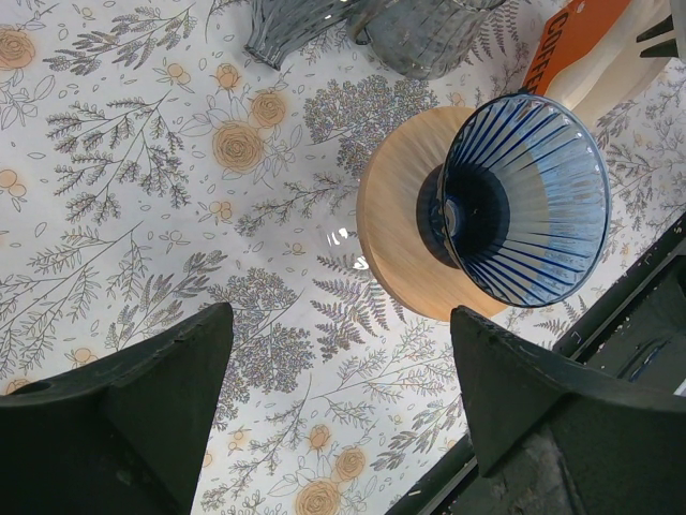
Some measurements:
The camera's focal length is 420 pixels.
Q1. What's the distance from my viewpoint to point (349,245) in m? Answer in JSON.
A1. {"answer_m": 0.363}

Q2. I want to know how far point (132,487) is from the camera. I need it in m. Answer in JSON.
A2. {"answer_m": 0.081}

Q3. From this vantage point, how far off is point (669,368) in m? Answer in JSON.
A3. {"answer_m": 0.491}

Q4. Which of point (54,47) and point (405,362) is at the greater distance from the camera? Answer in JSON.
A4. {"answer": "point (405,362)"}

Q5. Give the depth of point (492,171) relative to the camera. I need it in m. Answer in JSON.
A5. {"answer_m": 0.232}

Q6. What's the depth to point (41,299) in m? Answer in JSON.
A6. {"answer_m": 0.287}

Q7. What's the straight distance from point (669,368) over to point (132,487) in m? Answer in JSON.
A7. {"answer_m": 0.598}

